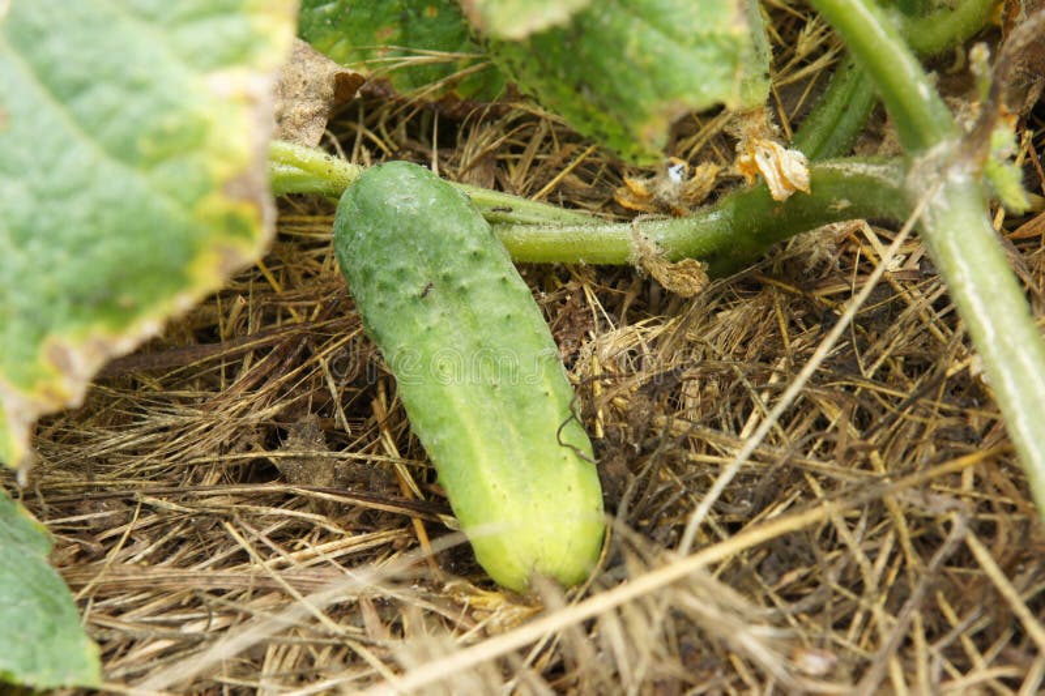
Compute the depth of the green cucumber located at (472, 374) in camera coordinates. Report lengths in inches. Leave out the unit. 12.9
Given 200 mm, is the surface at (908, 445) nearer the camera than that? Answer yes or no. No
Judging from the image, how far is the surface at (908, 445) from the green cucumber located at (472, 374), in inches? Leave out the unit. 3.7
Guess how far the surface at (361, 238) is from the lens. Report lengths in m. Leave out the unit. 0.342
